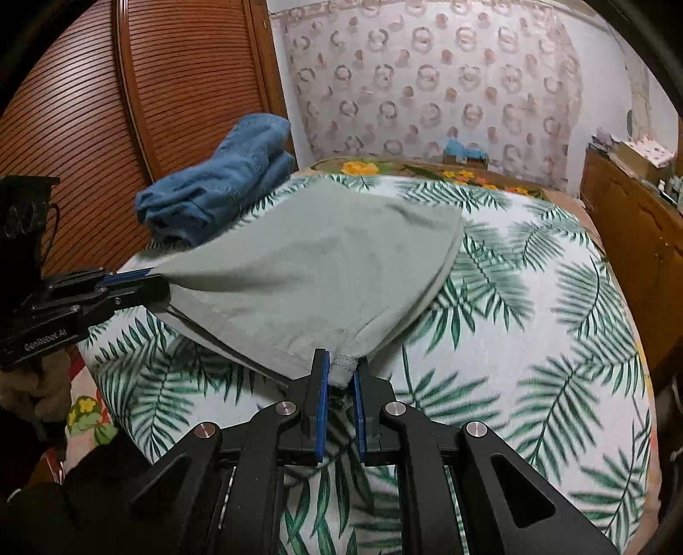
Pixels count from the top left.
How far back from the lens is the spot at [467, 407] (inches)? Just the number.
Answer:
5.6
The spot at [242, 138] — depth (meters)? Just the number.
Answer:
0.411
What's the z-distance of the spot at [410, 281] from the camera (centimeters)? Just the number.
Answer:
20.1
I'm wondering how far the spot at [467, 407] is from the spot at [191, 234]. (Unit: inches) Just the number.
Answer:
15.0
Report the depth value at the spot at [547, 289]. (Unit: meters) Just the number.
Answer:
0.197
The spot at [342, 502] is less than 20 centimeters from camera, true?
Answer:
Yes.
